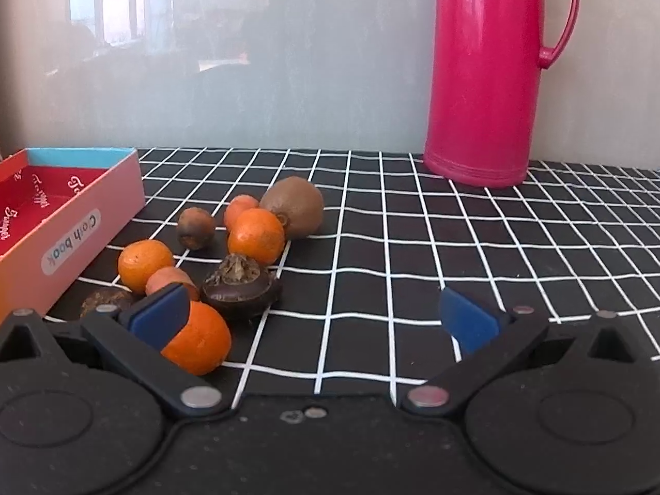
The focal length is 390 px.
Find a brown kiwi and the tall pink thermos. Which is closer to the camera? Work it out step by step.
Brown kiwi: at (293, 206), depth ≈ 28.6 cm
Tall pink thermos: at (485, 41), depth ≈ 35.0 cm
Comparison: 28.6 < 35.0
Closer: brown kiwi
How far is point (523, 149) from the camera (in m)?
0.39
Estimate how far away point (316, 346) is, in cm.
20.6
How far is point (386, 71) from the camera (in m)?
0.48
